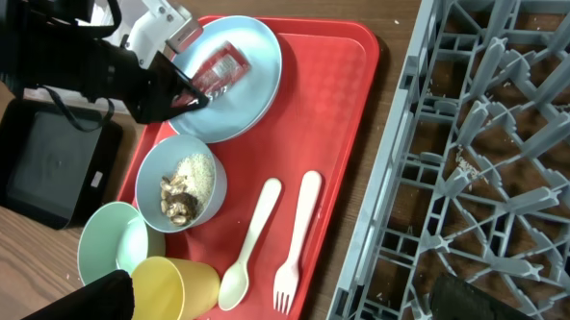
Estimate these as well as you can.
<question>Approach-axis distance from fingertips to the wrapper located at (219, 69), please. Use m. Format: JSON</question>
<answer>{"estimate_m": 0.345}</answer>
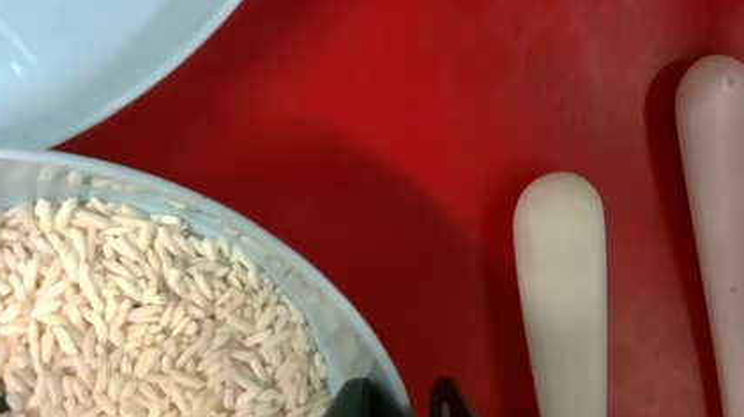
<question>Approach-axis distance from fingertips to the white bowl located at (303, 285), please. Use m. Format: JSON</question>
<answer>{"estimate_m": 0.028}</answer>
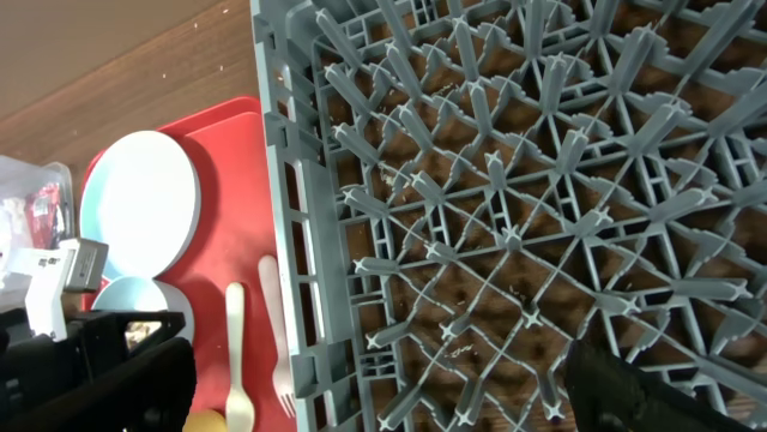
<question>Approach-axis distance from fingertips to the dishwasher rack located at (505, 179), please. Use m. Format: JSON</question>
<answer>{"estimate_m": 0.226}</answer>
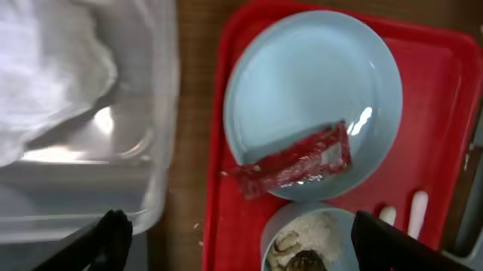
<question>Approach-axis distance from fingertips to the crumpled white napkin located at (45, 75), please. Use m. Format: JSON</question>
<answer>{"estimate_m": 0.102}</answer>
